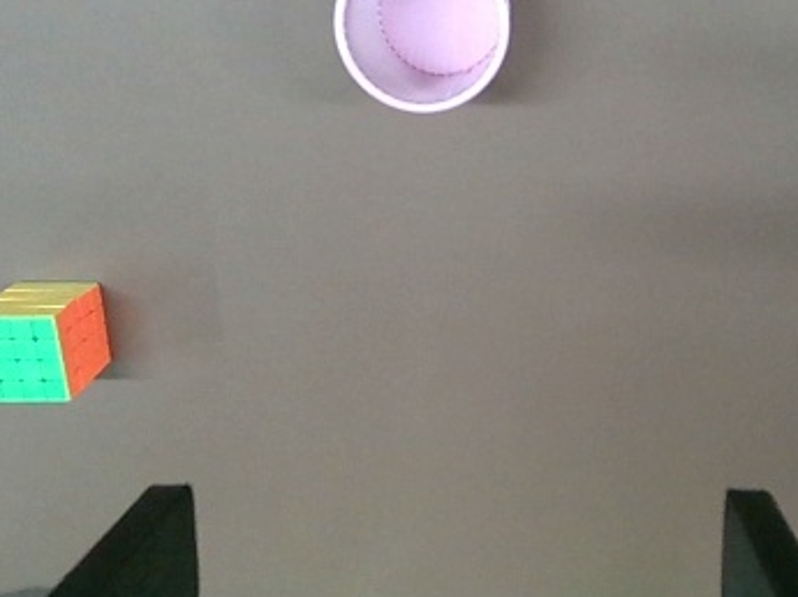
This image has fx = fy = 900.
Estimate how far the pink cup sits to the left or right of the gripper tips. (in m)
left: 0.046 m

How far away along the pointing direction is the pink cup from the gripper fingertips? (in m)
0.399 m

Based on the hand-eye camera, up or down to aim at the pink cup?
up

